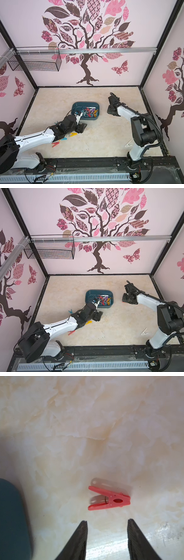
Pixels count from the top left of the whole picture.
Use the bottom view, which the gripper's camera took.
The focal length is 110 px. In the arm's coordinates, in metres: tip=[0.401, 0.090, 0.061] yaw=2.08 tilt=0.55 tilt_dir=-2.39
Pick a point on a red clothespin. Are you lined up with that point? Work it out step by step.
Red clothespin: pixel (110, 500)
Where the gripper would land: (114, 509)
Gap right in the picture ≈ -0.004 m
Gap up in the picture ≈ 0.014 m
Picture right, in the arm's axes = (cos(yaw), sin(yaw)) = (cos(2.08), sin(2.08)) = (-0.487, 0.873)
Picture up, in the arm's axes = (-sin(yaw), cos(yaw)) = (-0.873, -0.487)
Move = gap right × picture right + gap up × picture up = -0.004 × (-0.487, 0.873) + 0.014 × (-0.873, -0.487) = (-0.010, -0.010) m
Target = tip + move = (0.401, 0.090) + (-0.010, -0.010) = (0.391, 0.080) m
Length of the move = √((-0.010)² + (-0.010)²) = 0.014 m
Lined up (within 0.02 m)? 0.014 < 0.02, so yes
